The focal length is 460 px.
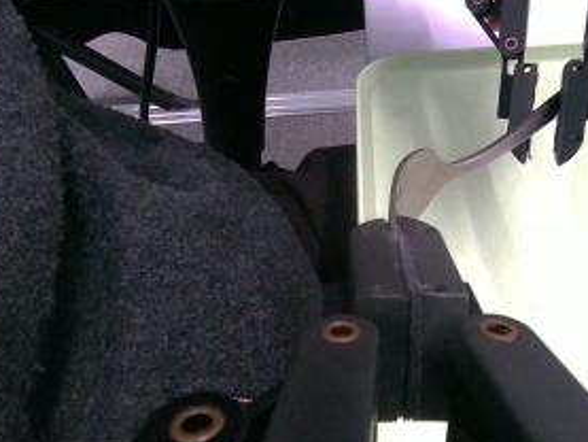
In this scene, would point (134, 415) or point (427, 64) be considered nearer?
point (134, 415)

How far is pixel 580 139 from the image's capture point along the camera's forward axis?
0.174 metres

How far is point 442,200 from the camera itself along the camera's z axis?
0.817 feet

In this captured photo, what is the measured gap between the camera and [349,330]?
74 millimetres

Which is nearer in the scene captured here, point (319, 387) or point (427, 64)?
point (319, 387)

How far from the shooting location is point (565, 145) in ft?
0.576

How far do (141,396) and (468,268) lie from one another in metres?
0.155

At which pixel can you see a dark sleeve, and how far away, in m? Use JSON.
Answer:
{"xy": [54, 241], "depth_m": 0.182}

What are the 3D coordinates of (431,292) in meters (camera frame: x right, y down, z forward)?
(0.025, 0.013, 0.080)

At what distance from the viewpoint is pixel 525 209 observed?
0.772ft

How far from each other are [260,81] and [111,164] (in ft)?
0.839

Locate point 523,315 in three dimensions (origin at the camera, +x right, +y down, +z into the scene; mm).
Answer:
(105, 43, 199)

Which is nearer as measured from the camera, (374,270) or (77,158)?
(374,270)

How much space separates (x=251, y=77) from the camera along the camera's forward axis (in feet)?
1.460

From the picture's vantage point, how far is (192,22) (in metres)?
0.400

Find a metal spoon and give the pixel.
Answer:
(455, 168)

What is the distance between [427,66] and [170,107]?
1461 millimetres

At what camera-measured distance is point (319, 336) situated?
0.072 meters

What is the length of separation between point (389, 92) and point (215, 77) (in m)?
0.193
